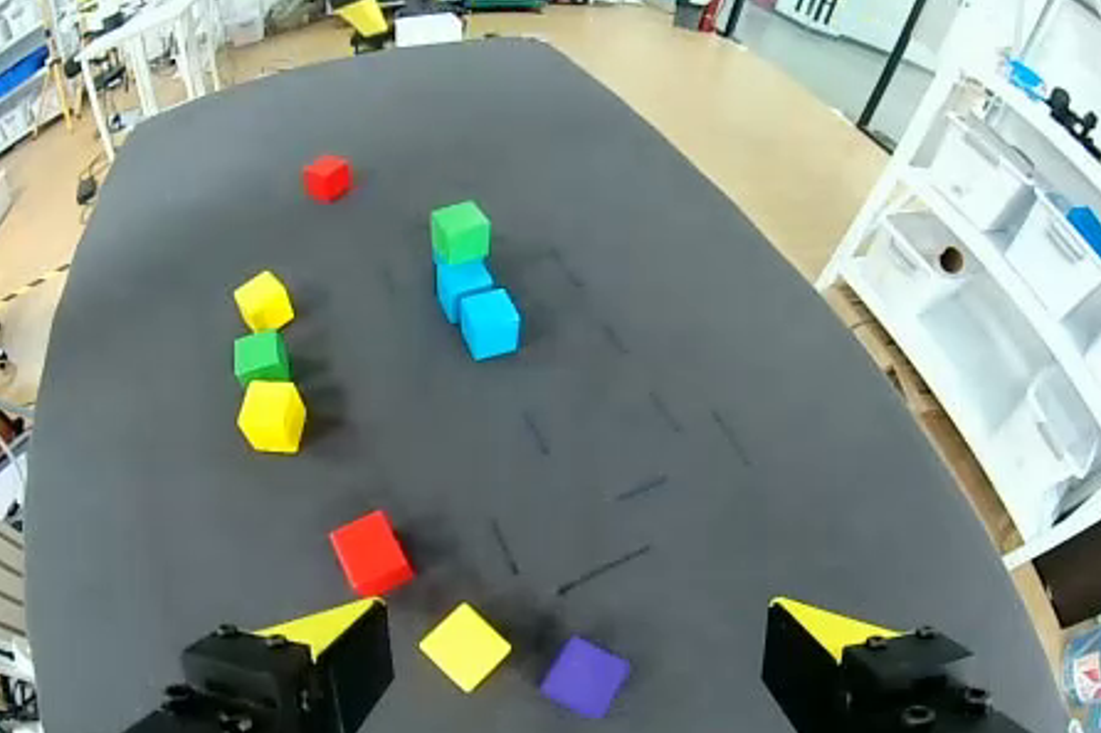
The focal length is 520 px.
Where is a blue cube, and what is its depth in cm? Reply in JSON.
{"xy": [490, 317], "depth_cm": 31.3}
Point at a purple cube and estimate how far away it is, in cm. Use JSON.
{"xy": [588, 675], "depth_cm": 21.5}
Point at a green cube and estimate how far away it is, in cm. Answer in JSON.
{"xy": [462, 233], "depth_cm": 31.1}
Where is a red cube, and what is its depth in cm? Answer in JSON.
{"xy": [369, 551], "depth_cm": 22.5}
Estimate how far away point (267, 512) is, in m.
0.251
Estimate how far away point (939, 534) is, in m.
0.326
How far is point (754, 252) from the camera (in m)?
0.449
